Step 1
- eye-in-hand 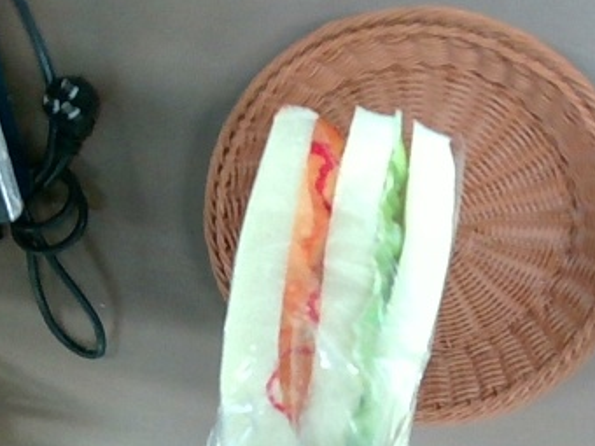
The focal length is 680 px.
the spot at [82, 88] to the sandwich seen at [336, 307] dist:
41.4 centimetres
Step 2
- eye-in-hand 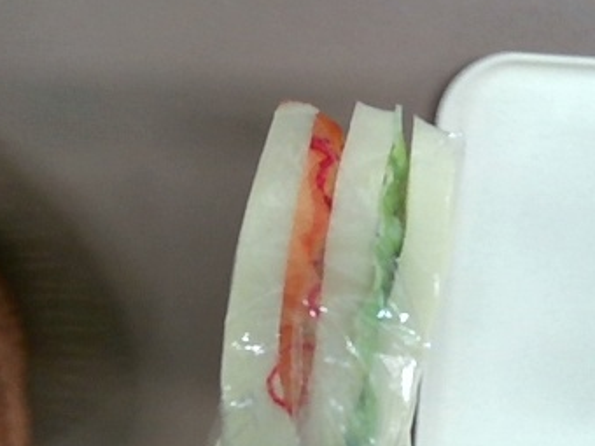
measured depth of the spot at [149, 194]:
37.0 centimetres
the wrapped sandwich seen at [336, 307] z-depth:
14.4 centimetres
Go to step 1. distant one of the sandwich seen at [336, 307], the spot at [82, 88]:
the spot at [82, 88]
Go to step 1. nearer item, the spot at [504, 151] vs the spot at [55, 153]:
the spot at [504, 151]
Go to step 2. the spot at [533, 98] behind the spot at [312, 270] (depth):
16.2 centimetres
